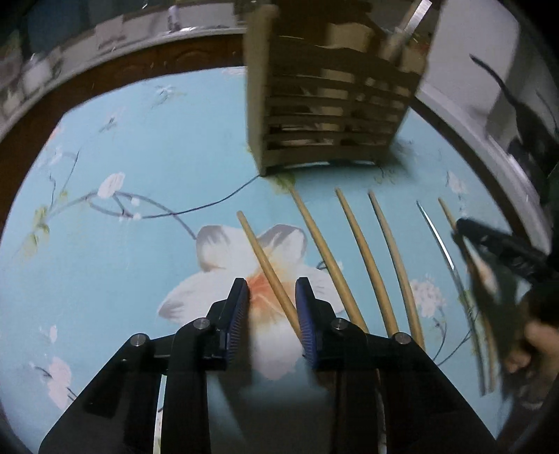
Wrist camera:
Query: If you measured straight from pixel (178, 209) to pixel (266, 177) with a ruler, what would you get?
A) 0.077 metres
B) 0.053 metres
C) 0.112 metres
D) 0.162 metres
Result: A
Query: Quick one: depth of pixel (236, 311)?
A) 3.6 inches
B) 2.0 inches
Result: A
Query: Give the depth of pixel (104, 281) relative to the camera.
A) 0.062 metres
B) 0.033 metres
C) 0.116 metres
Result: C
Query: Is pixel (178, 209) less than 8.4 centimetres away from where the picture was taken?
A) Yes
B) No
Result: B
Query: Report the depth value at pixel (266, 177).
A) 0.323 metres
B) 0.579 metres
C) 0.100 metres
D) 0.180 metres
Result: D
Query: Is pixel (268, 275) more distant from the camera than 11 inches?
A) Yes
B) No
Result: B
